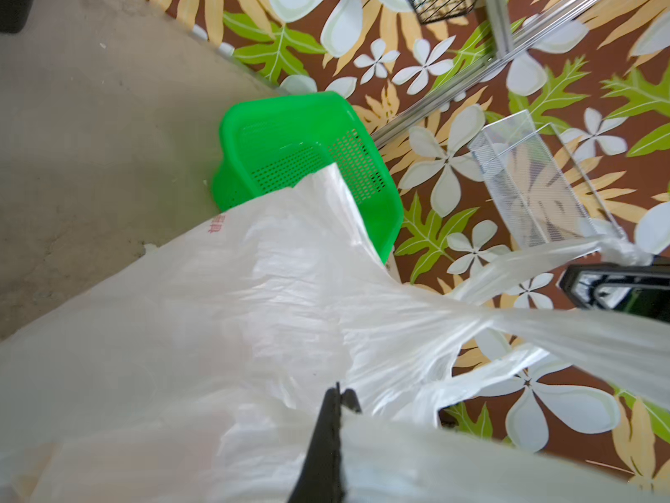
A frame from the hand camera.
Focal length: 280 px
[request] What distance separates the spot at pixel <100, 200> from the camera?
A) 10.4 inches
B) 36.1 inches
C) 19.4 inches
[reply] A
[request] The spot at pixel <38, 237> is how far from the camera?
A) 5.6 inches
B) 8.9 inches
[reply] B
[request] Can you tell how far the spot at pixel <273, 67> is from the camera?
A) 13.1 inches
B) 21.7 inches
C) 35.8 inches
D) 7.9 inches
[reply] B
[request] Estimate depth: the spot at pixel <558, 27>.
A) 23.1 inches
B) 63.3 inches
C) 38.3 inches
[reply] A
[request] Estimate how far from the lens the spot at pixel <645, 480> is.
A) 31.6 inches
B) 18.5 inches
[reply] B
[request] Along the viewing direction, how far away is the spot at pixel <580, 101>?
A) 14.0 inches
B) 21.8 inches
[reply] B
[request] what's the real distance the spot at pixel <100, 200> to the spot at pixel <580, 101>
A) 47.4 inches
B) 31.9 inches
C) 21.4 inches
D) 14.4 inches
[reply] B
